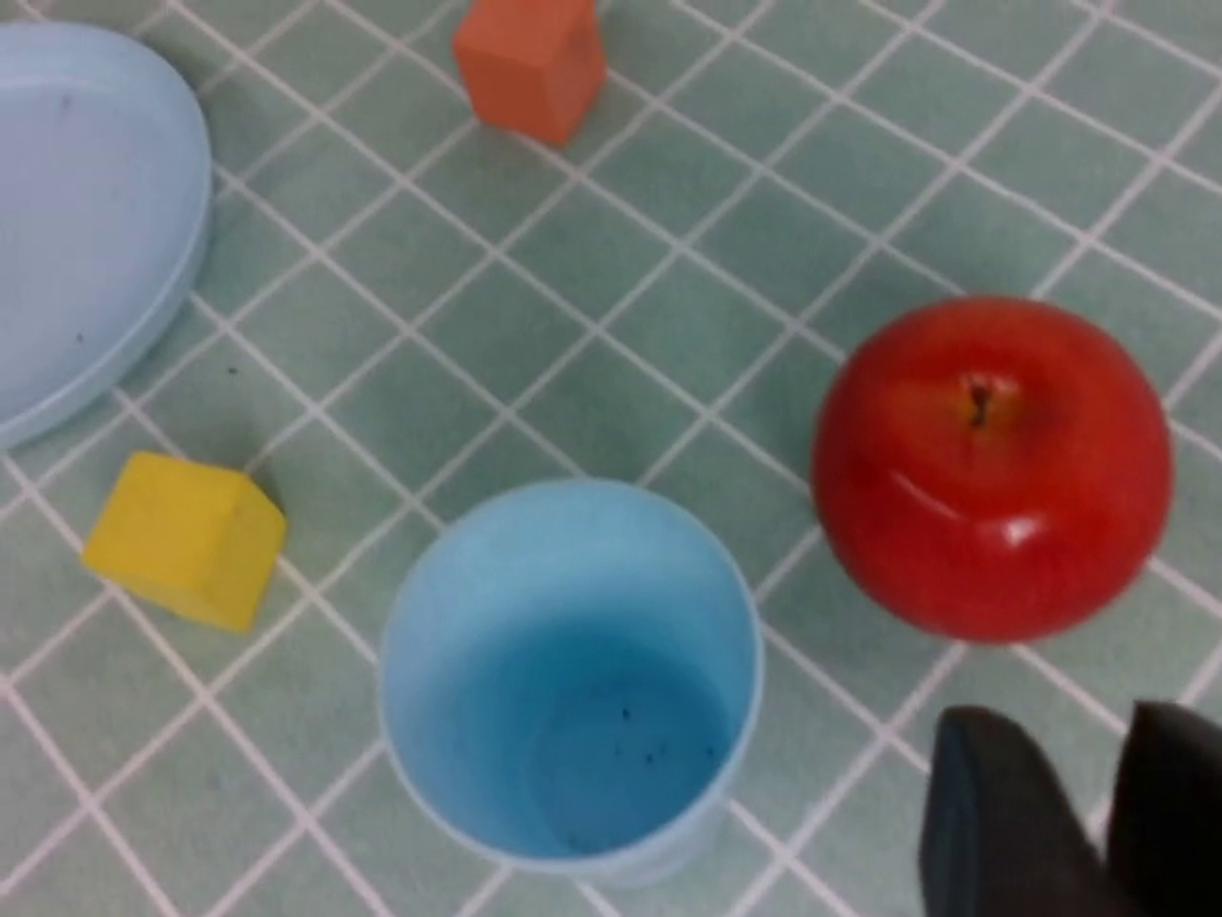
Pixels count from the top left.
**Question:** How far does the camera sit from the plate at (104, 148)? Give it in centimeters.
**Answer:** 43.5 centimeters

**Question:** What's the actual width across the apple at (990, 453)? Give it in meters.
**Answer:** 0.084 meters

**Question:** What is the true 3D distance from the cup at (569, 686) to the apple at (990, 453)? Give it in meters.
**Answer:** 0.121 meters

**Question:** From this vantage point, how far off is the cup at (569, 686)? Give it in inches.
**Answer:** 12.0 inches

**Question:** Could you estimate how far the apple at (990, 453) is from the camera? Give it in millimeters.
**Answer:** 268 millimeters

